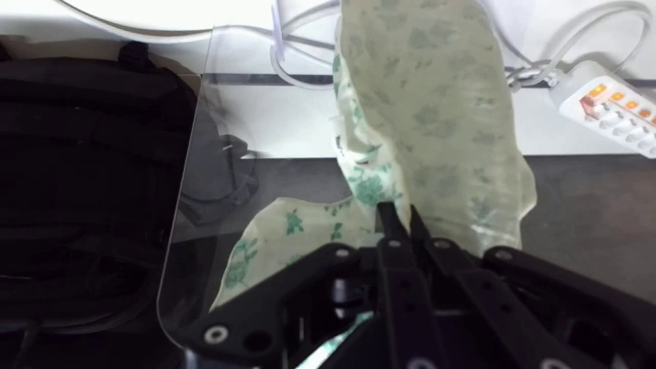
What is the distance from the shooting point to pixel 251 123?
1.942 feet

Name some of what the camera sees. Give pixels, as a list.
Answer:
- towel (435, 92)

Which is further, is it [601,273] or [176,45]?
[601,273]

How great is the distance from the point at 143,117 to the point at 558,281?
49.1cm

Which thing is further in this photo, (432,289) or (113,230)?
(113,230)

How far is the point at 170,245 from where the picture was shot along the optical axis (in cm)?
46.8

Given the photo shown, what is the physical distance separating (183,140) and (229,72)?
112 millimetres

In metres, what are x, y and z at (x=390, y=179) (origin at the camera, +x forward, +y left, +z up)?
(0.162, -0.026, 0.003)

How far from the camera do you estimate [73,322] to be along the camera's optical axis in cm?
40.3

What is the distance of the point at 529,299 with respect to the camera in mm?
113

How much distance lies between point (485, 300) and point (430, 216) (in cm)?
7.8

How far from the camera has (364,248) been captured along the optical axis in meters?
0.135

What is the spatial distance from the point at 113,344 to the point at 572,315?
47.0 centimetres

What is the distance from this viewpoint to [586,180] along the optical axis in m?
0.741

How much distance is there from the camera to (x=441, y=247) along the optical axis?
4.96 inches

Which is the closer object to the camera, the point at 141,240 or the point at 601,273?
the point at 141,240

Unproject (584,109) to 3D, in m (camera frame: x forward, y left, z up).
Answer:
(0.573, -0.387, 0.118)

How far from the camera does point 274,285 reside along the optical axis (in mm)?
103
